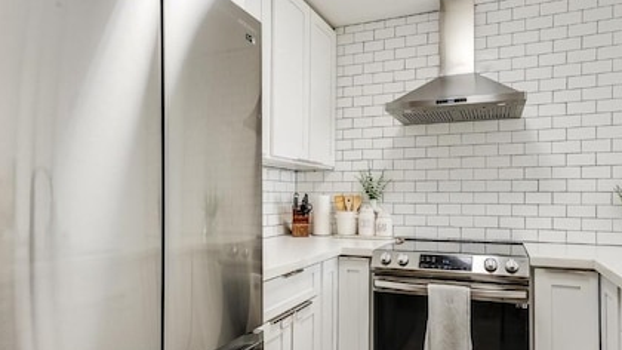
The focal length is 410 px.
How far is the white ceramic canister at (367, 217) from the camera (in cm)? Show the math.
Opposite edges: (366, 202), (366, 237)
Actual size ~ 23.8 cm
Apparent size = 237 - 202 = 35 px
Depth = focal length * actual size / apparent size = 410 * 23.8 / 35 = 278.8 cm
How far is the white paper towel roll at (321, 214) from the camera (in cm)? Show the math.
Opposite edges: (322, 193), (321, 236)
Actual size ~ 29.5 cm
Apparent size = sqrt((322 - 321)**2 + (236 - 193)**2) = 43 px
Depth = focal length * actual size / apparent size = 410 * 29.5 / 43 = 281.3 cm
